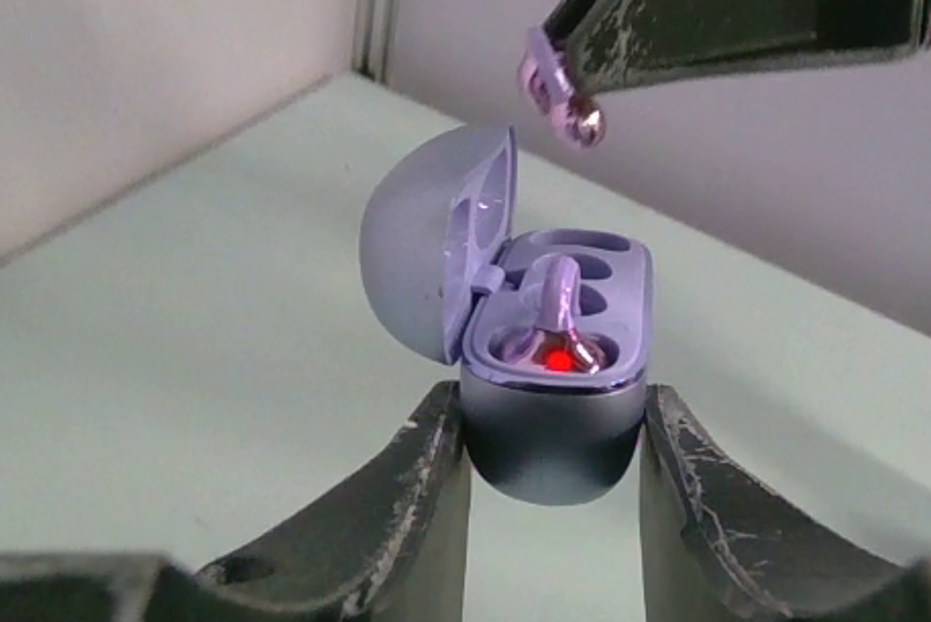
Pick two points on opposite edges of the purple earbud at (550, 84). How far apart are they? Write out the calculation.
Physical size ≈ 2.6 cm
Edge pixels: (526, 50), (594, 144)
Size in the image = sqrt((594 - 526)^2 + (144 - 50)^2) = 116 px
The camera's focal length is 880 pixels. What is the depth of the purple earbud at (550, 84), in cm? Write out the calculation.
Distance from the camera = focal length * physical size / size in the image = 880 * 2.6 / 116 = 19.7 cm
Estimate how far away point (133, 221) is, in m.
0.64
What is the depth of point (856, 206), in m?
0.80
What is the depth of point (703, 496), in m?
0.09
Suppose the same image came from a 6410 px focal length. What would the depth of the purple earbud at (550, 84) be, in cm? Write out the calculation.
Distance from the camera = focal length * physical size / size in the image = 6410 * 2.6 / 116 = 143.7 cm
